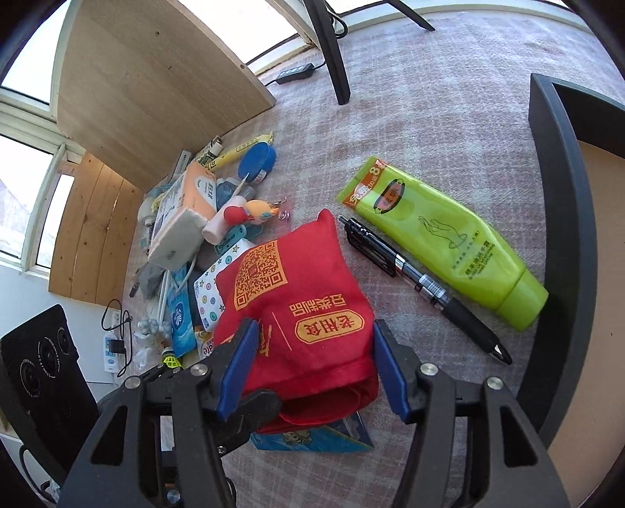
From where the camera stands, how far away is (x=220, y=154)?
322 mm

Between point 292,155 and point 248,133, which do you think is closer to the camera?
point 292,155

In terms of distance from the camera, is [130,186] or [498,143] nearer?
[498,143]

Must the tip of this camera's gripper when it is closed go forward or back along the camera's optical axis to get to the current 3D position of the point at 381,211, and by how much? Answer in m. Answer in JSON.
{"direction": "forward", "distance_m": 0.020}

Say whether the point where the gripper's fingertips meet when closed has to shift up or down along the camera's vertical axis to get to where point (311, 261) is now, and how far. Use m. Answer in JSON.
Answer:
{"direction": "up", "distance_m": 0.036}

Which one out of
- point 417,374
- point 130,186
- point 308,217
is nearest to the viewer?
point 417,374

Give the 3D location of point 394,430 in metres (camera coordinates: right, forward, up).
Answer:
(0.051, 0.119, -0.108)

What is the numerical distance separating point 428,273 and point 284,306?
0.275 feet

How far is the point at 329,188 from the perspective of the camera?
0.620 ft

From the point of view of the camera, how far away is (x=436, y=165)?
0.14 metres

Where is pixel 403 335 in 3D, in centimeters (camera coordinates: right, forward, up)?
(5.4, 13.3, -4.5)

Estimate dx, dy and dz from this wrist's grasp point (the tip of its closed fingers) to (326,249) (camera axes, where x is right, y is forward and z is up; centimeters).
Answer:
(0.6, 0.3, 4.2)

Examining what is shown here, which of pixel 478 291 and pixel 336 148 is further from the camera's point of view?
pixel 336 148

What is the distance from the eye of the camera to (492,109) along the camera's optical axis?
0.388ft

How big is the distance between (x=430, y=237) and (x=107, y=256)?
76.2 centimetres

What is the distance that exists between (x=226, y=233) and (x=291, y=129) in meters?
0.14

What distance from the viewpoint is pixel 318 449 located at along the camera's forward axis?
0.437 feet

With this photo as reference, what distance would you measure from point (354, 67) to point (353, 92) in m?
0.06

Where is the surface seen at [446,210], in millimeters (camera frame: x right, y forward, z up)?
(76, 121, 29)

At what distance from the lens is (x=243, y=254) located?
150 millimetres

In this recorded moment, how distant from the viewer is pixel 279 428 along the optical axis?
0.11 m

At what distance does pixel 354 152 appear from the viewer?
18.2 centimetres

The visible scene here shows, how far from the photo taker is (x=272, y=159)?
0.766 feet

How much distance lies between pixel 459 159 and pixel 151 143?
519 mm

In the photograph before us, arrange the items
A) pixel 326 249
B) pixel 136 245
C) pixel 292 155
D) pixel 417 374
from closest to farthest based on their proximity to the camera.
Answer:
pixel 417 374, pixel 326 249, pixel 292 155, pixel 136 245

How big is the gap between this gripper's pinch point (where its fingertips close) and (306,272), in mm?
31

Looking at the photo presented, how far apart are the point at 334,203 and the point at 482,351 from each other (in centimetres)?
14.7
